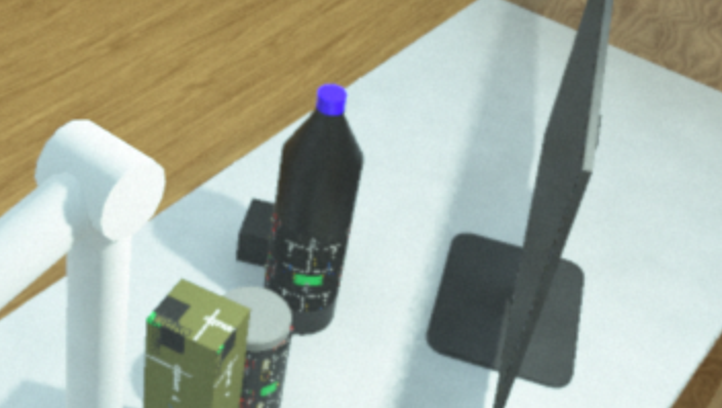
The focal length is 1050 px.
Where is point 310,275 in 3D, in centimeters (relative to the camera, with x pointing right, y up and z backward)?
(-5.6, -7.9, -116.4)

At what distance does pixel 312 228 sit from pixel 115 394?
347mm

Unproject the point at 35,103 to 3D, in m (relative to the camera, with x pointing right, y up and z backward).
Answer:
(-0.844, 0.261, -2.656)

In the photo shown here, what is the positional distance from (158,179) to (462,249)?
0.714 m

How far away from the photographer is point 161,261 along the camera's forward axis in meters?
1.281

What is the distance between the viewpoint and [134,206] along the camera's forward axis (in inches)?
27.67

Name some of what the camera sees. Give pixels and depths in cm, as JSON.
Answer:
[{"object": "box", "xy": [193, 382], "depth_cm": 94.9}, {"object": "bottle", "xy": [314, 212], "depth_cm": 110.4}, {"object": "monitor", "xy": [493, 261], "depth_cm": 136.2}]

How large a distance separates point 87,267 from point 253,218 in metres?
0.569

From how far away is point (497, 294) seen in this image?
1.317 m

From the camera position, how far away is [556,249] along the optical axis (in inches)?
35.66

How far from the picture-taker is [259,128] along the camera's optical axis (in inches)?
106.99

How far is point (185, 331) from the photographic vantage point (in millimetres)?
923

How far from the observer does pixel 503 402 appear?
1032 mm

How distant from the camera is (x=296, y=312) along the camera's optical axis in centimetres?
120.1
